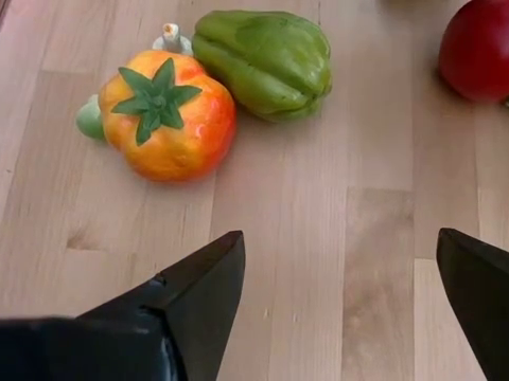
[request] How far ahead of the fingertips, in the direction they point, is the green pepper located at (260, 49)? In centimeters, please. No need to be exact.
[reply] Approx. 13 centimeters
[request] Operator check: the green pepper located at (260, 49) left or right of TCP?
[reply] Left
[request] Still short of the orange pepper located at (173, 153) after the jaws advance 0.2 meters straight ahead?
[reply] No
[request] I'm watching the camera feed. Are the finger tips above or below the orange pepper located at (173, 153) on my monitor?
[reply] Below
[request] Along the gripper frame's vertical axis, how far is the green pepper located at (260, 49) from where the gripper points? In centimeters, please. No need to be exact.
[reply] 6 centimeters up
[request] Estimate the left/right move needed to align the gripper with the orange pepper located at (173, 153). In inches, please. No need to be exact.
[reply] 3 inches to the left
